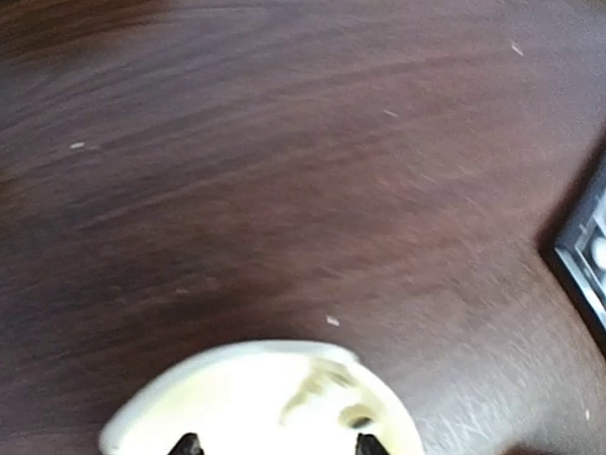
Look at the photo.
Query: depth of the cream bowl seen at x=239, y=392
Round it.
Result: 6 inches
Query: Estimate how far from the lens the surface at x=426, y=126 is. Round it.
Result: 9 inches
Query: Report the depth value at the surface at x=482, y=351. Round it.
Result: 8 inches
Query: The surface at x=273, y=382 — depth? Round it.
Result: 6 inches
Query: Between the surface at x=72, y=290 and the surface at x=297, y=58, how much farther out is the latter? Round it.
Result: 2 inches
Query: Find the depth of the surface at x=130, y=1. Round it.
Result: 8 inches
Query: How far from the camera would you say the surface at x=396, y=446 is? Round it.
Result: 6 inches
